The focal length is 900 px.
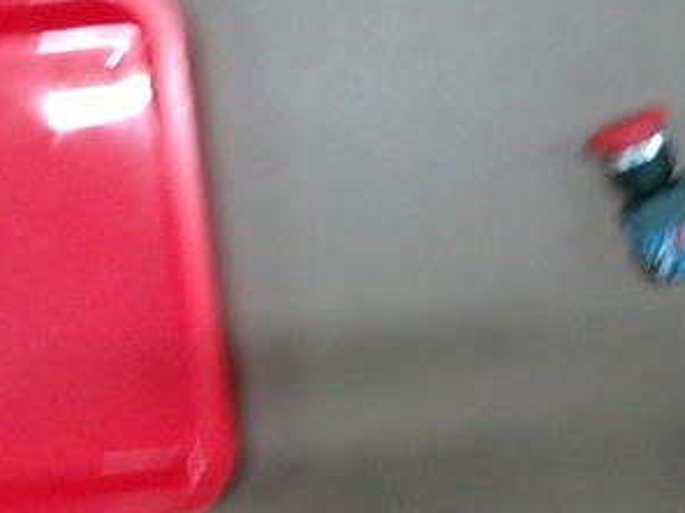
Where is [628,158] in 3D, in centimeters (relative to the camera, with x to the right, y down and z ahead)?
(13.4, -4.6, 42.0)

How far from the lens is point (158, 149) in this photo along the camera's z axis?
1.449ft

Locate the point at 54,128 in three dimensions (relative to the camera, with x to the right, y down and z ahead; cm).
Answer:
(-14.0, -6.2, 44.2)

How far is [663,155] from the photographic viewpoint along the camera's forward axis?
1.377 ft

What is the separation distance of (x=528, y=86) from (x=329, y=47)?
0.324 feet

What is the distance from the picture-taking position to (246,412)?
1.490 feet

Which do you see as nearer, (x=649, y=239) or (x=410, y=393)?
(x=649, y=239)

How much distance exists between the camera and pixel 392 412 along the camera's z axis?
455mm

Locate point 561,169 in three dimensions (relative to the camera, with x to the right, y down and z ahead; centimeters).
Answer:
(10.8, -4.3, 44.5)

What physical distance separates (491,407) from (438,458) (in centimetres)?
3.8

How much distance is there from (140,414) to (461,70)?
235 millimetres

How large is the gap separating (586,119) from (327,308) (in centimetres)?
15.8

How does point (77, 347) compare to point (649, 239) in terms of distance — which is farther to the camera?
point (77, 347)

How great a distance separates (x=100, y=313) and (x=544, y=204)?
0.228 meters

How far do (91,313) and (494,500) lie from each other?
0.227m

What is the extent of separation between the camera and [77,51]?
438 millimetres

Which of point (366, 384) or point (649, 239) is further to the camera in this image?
point (366, 384)

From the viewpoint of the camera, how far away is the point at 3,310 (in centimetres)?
45.0

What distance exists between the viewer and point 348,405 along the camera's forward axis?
1.490 ft

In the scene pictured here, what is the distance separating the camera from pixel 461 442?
45.6cm

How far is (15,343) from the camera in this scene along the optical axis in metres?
0.451
